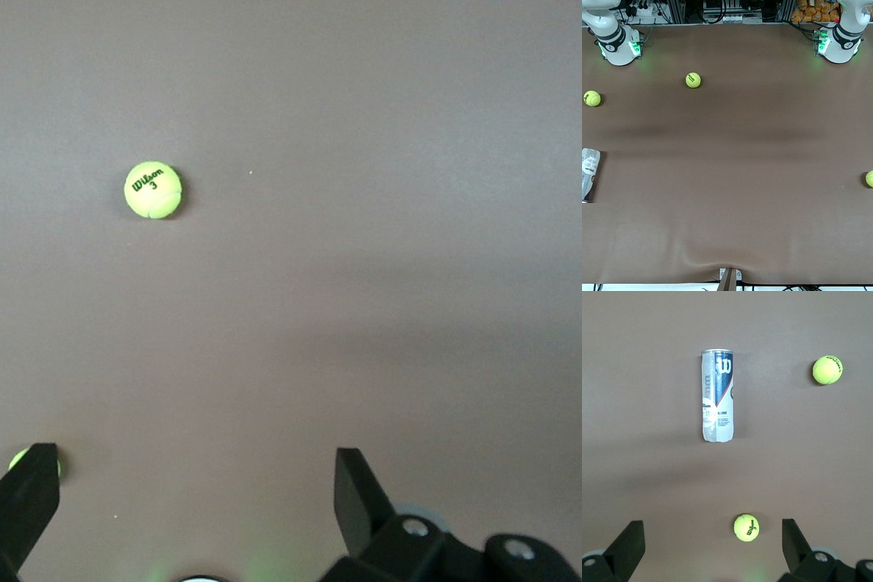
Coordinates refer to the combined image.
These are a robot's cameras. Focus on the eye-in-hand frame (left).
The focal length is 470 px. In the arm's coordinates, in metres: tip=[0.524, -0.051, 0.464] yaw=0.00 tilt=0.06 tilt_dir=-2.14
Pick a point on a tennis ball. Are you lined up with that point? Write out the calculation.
Tennis ball: at (154, 190)
Spot straight below the gripper: (230, 292)
Error right in the image ≈ -0.087 m
Error up in the image ≈ 0.134 m
Image right, in the arm's axes = (cos(yaw), sin(yaw)) = (cos(0.00), sin(0.00)) = (1.000, 0.000)
Image up, in the arm's axes = (-sin(yaw), cos(yaw)) = (0.000, 1.000)
Move = error right × image right + error up × image up = -0.087 × (1.000, 0.000) + 0.134 × (0.000, 1.000) = (-0.087, 0.134) m
Target = tip + move = (0.524, -0.051) + (-0.087, 0.134) = (0.437, 0.083) m
Length of the move = √((-0.087)² + 0.134²) = 0.160 m
Lined up (within 0.02 m)? 0.160 ≥ 0.02, so no
